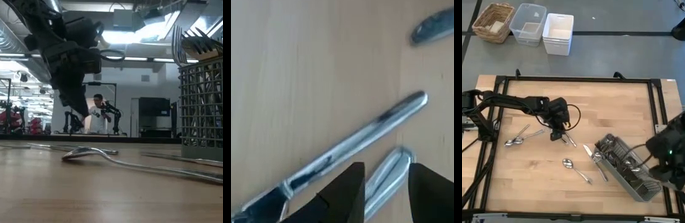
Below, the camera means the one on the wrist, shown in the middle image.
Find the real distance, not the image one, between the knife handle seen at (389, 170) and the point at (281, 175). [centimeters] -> They're about 6.8 cm apart.
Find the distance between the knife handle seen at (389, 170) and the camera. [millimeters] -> About 175 mm from the camera.
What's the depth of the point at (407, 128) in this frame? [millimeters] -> About 187 mm.
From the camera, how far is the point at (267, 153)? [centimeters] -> Looks like 16.1 cm.
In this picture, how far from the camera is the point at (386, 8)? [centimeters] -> Around 20.3 cm.
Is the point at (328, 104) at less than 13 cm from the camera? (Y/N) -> N.
